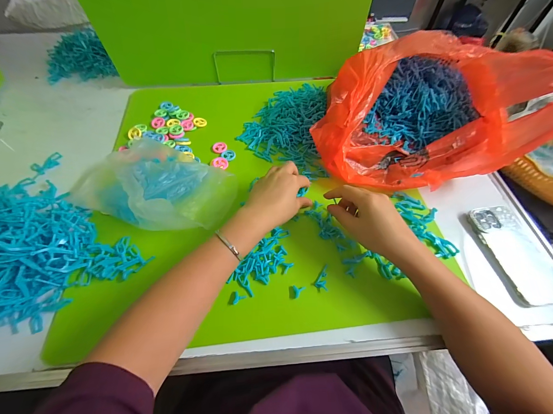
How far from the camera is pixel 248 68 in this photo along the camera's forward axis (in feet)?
1.927

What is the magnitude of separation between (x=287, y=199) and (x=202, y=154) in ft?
0.774

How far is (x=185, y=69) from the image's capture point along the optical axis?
25.36 inches

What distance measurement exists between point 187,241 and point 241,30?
61.8 centimetres

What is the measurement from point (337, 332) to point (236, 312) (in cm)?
14.4

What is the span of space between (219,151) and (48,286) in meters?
0.350

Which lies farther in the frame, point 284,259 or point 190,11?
point 190,11

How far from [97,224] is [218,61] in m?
0.437

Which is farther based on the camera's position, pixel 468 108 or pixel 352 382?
pixel 468 108

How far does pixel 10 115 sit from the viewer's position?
52.4 centimetres

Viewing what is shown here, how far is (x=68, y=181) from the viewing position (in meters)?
0.457

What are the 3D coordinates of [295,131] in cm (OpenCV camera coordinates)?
(4.0, -15.9, 50.7)

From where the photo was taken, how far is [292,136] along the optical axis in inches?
19.90

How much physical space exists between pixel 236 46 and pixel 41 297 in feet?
2.355

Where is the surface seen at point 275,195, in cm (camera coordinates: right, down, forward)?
(-0.2, -1.7, 34.8)

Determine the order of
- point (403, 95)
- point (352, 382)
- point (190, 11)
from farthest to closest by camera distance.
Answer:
1. point (190, 11)
2. point (403, 95)
3. point (352, 382)

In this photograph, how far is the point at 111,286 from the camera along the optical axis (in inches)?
14.12

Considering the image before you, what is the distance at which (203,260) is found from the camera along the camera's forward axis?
27.7 cm

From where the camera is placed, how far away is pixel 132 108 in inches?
21.66

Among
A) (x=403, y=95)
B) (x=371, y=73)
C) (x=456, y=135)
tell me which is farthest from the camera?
(x=403, y=95)

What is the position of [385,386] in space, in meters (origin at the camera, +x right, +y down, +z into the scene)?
(0.183, 0.302, 0.401)

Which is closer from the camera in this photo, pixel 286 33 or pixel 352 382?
pixel 352 382

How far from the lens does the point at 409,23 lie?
1.302 meters
